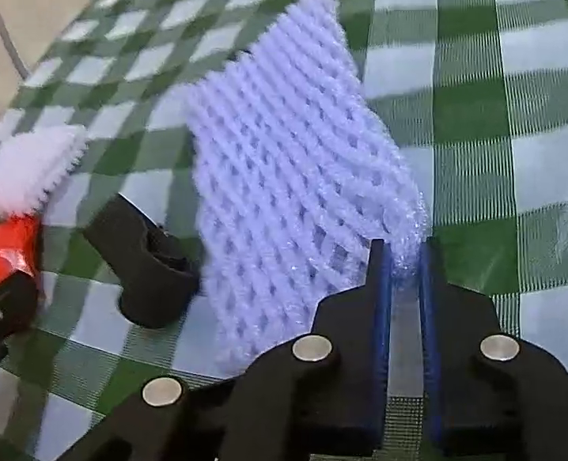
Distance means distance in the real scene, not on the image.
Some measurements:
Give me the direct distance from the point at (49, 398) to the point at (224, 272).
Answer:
106 millimetres
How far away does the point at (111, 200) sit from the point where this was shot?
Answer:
202 millimetres
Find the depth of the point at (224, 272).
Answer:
162 millimetres
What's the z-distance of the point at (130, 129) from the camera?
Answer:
259 millimetres
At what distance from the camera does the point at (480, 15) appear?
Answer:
185 millimetres
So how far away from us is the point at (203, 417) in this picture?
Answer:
77 millimetres
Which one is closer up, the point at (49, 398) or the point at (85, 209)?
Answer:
the point at (49, 398)
